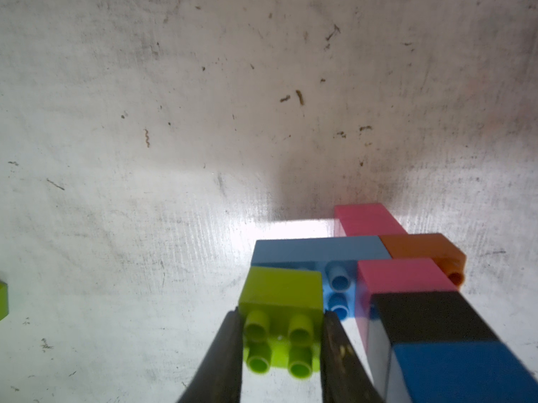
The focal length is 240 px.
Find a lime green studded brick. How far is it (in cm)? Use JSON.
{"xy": [281, 297], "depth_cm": 8.8}
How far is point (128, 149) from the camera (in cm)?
15.1
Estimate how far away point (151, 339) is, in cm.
20.2
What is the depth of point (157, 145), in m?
0.150
